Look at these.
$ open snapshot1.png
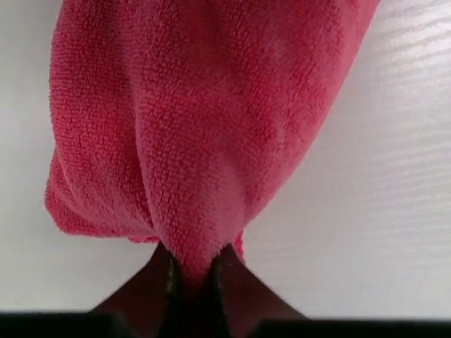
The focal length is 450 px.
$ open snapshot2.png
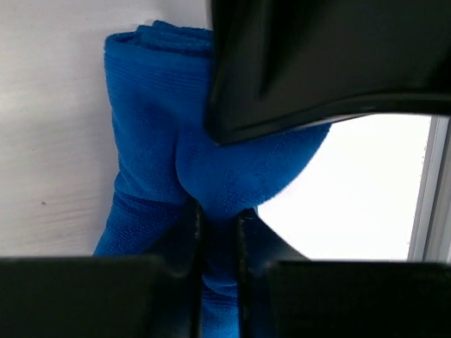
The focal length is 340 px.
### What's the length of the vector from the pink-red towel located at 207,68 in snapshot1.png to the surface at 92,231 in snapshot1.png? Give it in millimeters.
79 millimeters

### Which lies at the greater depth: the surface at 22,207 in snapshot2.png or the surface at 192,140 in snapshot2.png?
the surface at 22,207 in snapshot2.png

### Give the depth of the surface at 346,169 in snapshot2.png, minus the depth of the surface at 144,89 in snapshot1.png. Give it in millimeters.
94 millimeters

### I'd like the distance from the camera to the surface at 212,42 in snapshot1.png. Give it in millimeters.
118 millimeters

